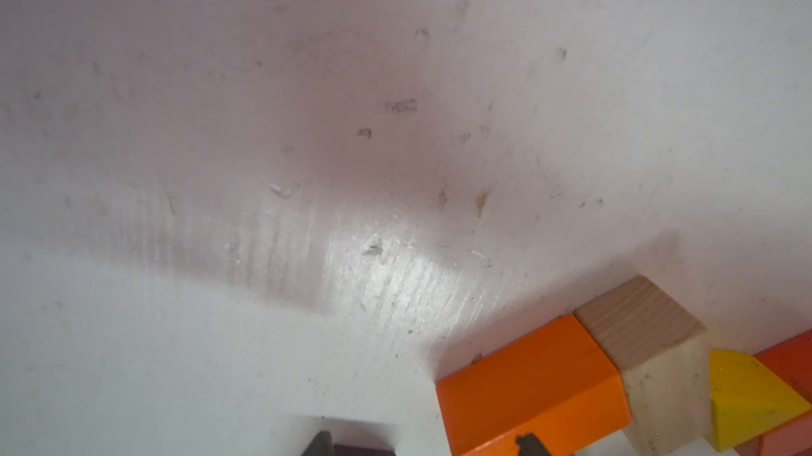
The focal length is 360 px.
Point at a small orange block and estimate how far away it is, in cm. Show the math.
Location: (546, 388)
Opposite edges: (449, 445), (611, 362)
Span in the image = √((611 − 449)² + (445 − 362)²) = 182 px
Real span ≈ 5.9 cm
Depth = focal length × real span / span in the image = 360 × 5.9 / 182 = 11.7 cm
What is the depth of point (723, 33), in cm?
9.7
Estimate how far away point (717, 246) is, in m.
0.133
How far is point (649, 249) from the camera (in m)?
0.128
